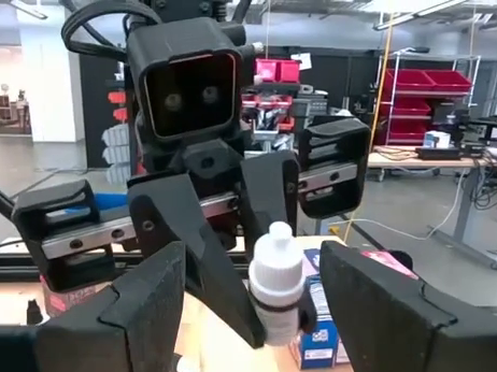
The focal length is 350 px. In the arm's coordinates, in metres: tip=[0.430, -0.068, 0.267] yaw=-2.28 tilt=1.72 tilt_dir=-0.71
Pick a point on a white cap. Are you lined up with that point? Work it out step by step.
White cap: at (275, 249)
Spot straight below the gripper: (250, 273)
Offset right in the image: about 0.007 m
Offset up in the image: about -0.008 m (measured parallel to the ground, though from here the point appears above the landing spot)
Image right, in the arm's axes = (cos(yaw), sin(yaw)) = (cos(-2.28), sin(-2.28)) = (-0.651, -0.759)
Image up, in the arm's axes = (-sin(yaw), cos(yaw)) = (0.759, -0.651)
Move = offset right * image right + offset up * image up = 0.007 * (-0.651, -0.759) + (-0.008) * (0.759, -0.651) = (-0.011, 0.000) m
Goal = tip + move = (0.430, -0.068) + (-0.011, 0.000) = (0.419, -0.068) m
Distance to move = sqrt((-0.011)^2 + 0.000^2) = 0.011 m
Lined up (within 0.02 m)? 0.011 < 0.02, so yes
